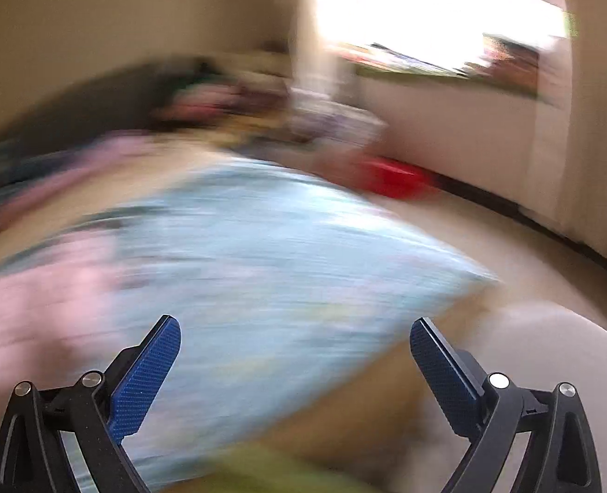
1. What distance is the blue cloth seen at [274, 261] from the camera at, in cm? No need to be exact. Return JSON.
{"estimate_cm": 36}
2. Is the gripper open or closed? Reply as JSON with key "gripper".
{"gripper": "open"}
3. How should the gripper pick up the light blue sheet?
Pinch an edge or corner of the fabric between the fingers and lift it slowly.
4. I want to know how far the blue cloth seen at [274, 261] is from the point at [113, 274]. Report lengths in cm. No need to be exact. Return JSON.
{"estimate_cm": 26}
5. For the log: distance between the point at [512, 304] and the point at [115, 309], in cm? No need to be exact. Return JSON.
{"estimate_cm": 105}
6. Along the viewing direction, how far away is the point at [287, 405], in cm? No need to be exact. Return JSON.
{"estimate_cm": 21}
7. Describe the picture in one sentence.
A motion-blurred view of a cluttered room shows a large patterned sheet spread on a bed-like surface, a bright window behind it, and two gripper fingers in the foreground.
